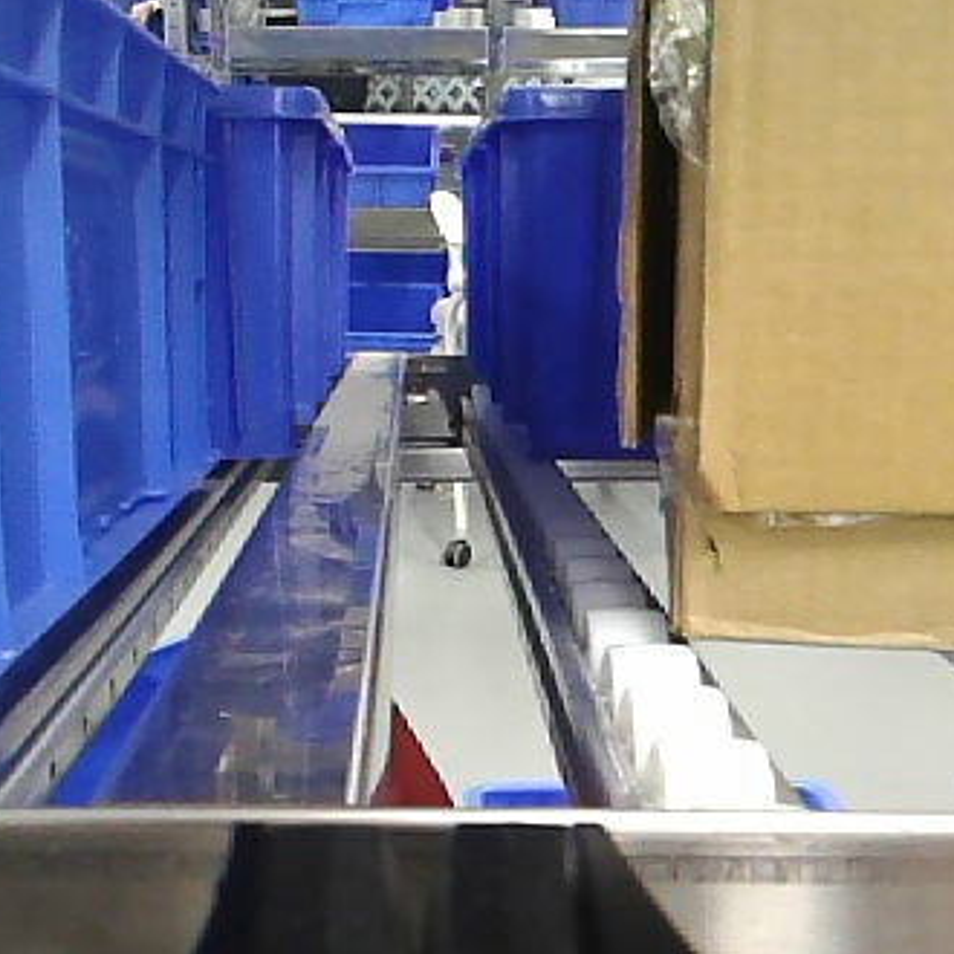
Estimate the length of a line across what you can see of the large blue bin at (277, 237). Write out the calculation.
Actual span ~ 18.1 cm
Edge pixels: (272, 456), (282, 89)
Apparent span = sqrt((282 - 272)**2 + (456 - 89)**2) = 367 px
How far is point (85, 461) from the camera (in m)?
0.420
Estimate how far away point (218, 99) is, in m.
0.636
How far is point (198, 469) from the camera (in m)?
0.650
